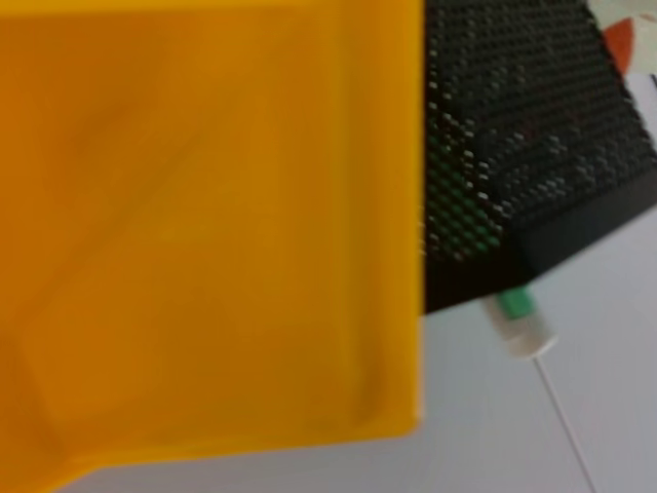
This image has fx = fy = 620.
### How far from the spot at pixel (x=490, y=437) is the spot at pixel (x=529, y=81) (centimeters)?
About 34.8 centimeters apart.

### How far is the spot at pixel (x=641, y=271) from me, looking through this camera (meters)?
About 0.610 meters from the camera.

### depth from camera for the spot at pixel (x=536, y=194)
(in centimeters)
I'd estimate 12.9 centimeters.

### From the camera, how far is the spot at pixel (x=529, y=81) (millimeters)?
139 millimeters.

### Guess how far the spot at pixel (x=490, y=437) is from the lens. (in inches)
Somewhere near 17.2 inches.

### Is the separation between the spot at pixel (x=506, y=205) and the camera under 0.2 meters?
Yes

